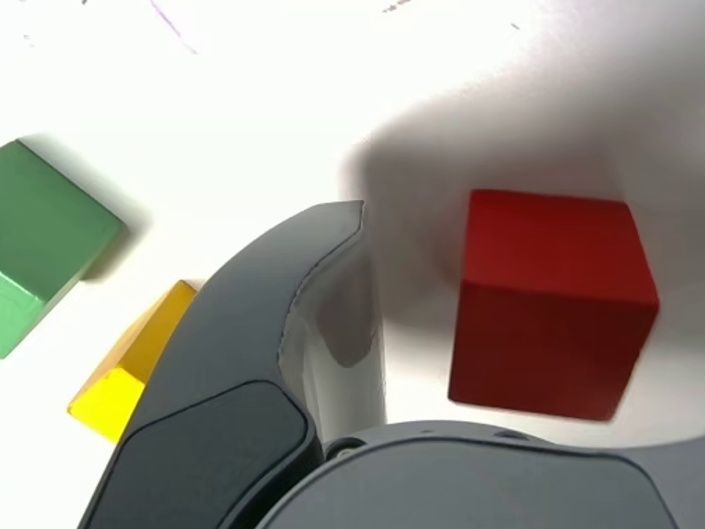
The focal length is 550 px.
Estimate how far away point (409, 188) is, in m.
0.149
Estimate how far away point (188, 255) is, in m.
0.181
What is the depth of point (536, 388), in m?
0.128
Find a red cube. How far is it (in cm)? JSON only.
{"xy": [553, 307], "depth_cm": 11.4}
